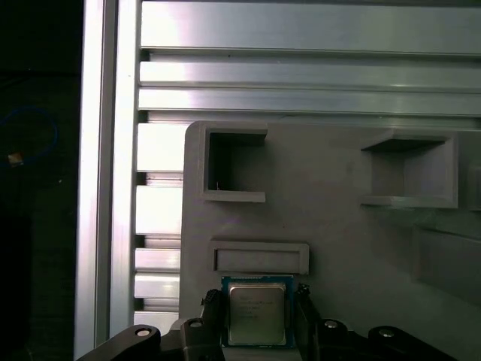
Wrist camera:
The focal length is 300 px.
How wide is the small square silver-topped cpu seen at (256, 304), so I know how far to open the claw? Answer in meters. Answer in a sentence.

The span of the small square silver-topped cpu seen at (256, 304) from edge to edge is 0.028 m.

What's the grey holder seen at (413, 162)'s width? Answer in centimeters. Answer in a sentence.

In reality, the grey holder seen at (413, 162) is 4.6 cm wide.

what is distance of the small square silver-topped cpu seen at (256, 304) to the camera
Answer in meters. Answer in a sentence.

The small square silver-topped cpu seen at (256, 304) has a depth from the camera of 0.152 m.

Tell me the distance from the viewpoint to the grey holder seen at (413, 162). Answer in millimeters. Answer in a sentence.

Relative to the camera, the grey holder seen at (413, 162) sits at a depth of 170 mm.

